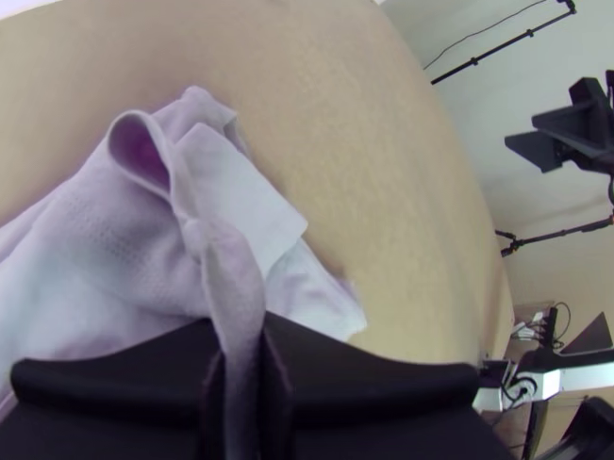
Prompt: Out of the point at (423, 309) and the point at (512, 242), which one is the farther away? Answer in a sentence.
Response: Between the point at (423, 309) and the point at (512, 242), the more distant from the lens is the point at (512, 242).

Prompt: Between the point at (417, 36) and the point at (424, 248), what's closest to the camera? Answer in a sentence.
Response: In the depth comparison of the point at (417, 36) and the point at (424, 248), the closer one is the point at (424, 248).

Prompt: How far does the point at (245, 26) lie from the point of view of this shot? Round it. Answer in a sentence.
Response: The estimated depth of the point at (245, 26) from the camera is 27 centimetres.

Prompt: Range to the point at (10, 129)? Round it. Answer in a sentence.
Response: Seen from the camera, the point at (10, 129) lies at a depth of 13 centimetres.

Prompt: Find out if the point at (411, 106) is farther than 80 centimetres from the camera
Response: No.

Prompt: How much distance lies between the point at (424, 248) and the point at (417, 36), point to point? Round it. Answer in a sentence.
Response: Taking depth into account, the point at (424, 248) and the point at (417, 36) are 138 centimetres apart.

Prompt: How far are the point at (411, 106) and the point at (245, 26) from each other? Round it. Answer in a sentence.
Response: The direct distance between the point at (411, 106) and the point at (245, 26) works out to 28 centimetres.

